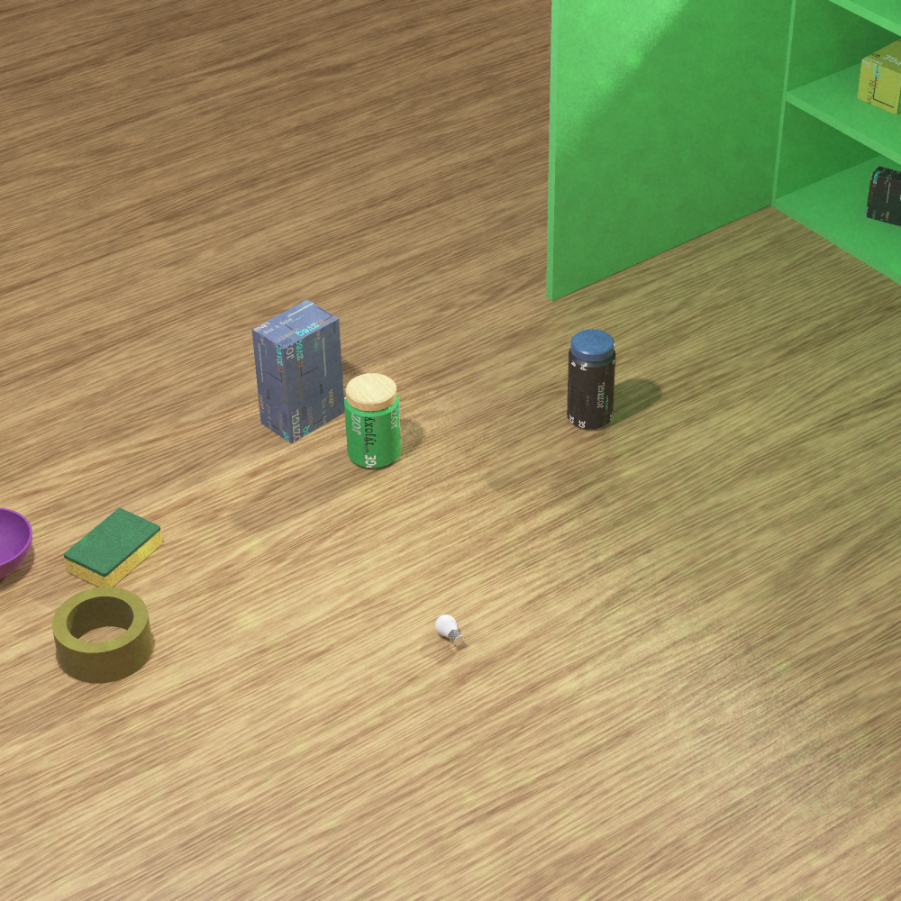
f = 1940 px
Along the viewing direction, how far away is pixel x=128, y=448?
Approximately 2.52 m.
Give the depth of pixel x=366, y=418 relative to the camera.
It's about 2.42 m away.
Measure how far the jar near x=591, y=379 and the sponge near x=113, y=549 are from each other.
0.64 m
